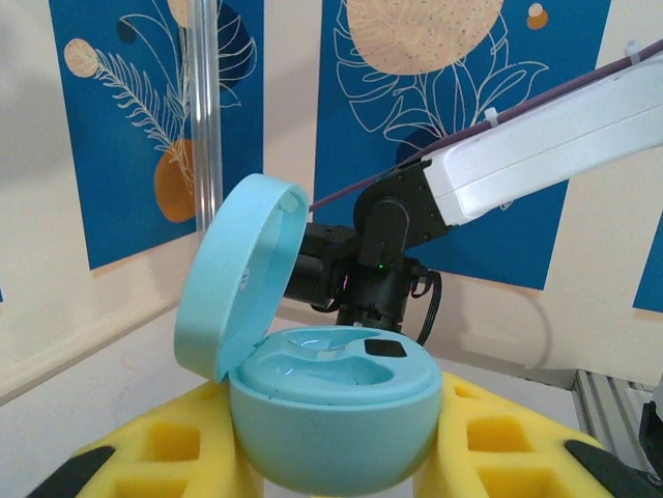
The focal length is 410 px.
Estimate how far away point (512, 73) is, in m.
0.597
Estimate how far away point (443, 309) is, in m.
0.734
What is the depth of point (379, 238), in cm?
30.4
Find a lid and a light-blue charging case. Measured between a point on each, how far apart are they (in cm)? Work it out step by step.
Lid: pixel (208, 348), depth ≈ 6.8 cm
Light-blue charging case: pixel (335, 405), depth ≈ 6.2 cm
Difference in the image plane ≈ 2.2 cm
Depth difference = 6.8 - 6.2 = 0.6 cm
Distance = √(difference in the image plane² + depth difference²) = √(2.2² + 0.6²) = 2.3 cm
